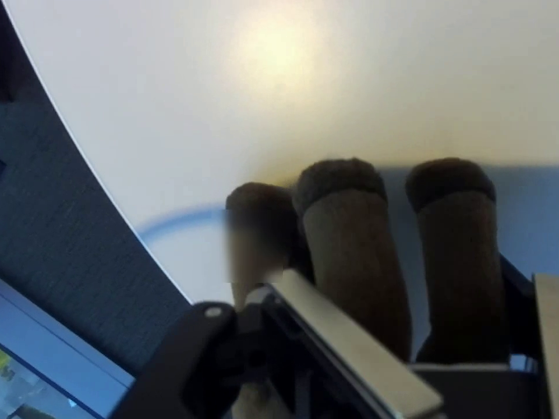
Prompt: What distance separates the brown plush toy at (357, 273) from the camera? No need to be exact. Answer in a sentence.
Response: Along the camera's viewing axis, the brown plush toy at (357, 273) is 129 mm out.

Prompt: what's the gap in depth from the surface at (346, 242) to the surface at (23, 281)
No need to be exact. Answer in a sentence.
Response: The depth of the surface at (23, 281) exceeds that of the surface at (346, 242) by 1265 mm.

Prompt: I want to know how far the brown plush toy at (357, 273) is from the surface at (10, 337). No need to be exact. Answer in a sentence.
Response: The real-world distance between the brown plush toy at (357, 273) and the surface at (10, 337) is approximately 1634 mm.

